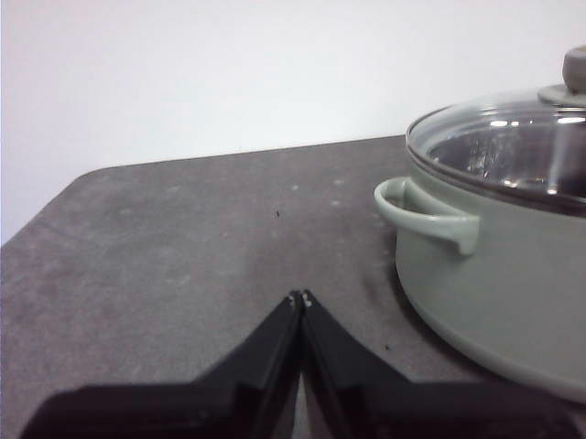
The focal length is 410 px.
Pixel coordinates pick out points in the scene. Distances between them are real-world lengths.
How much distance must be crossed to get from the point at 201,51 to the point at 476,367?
654 millimetres

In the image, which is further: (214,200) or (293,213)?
(214,200)

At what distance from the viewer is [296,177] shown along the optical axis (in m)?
0.646

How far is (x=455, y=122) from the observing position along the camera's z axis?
35.7 centimetres

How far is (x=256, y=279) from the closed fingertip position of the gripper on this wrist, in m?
0.283

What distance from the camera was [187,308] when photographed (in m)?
0.378

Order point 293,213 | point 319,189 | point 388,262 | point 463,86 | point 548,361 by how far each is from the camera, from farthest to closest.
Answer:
point 463,86
point 319,189
point 293,213
point 388,262
point 548,361

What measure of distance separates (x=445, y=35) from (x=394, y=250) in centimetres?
49.0

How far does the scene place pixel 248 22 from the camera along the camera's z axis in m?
0.707

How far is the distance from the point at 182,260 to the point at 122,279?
63 mm

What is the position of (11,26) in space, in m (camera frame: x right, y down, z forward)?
(-0.475, -0.319, 0.681)

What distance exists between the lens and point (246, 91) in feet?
2.487

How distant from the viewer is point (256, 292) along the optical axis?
0.390 metres

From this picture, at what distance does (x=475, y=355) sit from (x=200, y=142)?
647mm

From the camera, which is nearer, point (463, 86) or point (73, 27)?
point (73, 27)

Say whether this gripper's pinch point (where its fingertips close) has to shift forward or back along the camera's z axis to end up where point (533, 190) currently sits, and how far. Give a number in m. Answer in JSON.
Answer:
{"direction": "forward", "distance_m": 0.075}

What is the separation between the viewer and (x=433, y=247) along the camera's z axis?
263 millimetres

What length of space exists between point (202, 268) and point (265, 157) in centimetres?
35.9

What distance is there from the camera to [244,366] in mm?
84

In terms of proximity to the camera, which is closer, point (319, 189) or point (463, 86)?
point (319, 189)

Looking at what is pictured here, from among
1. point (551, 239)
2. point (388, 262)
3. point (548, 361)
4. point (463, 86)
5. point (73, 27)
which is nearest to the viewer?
point (551, 239)

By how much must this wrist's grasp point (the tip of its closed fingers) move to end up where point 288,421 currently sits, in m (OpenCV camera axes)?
(-0.003, 0.025, -0.025)

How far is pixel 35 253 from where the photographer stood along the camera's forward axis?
50.3cm

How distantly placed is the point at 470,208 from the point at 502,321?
6.9cm

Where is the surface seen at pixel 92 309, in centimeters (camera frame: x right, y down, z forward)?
(-19.4, 8.4, 39.0)

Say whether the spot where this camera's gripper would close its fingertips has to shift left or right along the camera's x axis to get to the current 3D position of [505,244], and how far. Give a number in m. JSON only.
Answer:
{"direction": "right", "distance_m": 0.110}

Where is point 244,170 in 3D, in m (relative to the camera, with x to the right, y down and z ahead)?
(-0.095, -0.084, 0.703)
